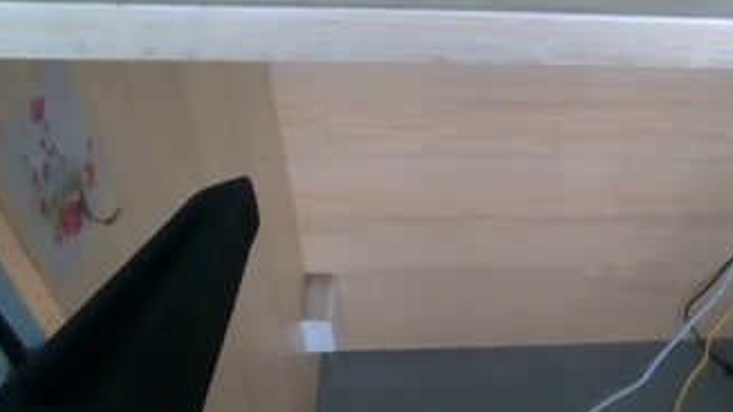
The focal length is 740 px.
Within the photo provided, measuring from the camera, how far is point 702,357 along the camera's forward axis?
1.136 meters

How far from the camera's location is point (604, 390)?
1108 millimetres

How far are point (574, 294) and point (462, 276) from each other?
7.18 inches

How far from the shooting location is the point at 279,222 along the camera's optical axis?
85.9 centimetres

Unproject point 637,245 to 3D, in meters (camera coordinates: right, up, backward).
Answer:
(0.384, -0.057, -1.007)

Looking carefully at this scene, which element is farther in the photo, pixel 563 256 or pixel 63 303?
pixel 563 256

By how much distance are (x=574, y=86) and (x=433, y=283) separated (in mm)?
382

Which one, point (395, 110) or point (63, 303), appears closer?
point (63, 303)

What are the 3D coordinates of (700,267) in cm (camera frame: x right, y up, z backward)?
(49.6, -9.3, -103.9)

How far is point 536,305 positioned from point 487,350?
11.8 centimetres

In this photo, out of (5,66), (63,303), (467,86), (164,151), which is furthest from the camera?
(467,86)

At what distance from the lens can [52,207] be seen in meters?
0.352

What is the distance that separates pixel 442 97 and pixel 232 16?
61.5cm

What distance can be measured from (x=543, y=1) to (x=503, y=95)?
611 mm

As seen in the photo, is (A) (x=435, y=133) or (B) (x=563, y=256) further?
(B) (x=563, y=256)

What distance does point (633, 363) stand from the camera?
1133 mm

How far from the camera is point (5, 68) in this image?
31.7cm

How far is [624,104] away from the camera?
2.723 ft

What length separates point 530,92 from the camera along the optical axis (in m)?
0.821

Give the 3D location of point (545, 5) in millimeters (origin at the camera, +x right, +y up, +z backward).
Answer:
(55, 62, -224)

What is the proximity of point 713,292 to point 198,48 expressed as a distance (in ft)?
3.375

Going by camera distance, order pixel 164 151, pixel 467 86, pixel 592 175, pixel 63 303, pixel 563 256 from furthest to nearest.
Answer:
1. pixel 563 256
2. pixel 592 175
3. pixel 467 86
4. pixel 164 151
5. pixel 63 303

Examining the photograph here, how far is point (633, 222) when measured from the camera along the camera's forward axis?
97.2 cm
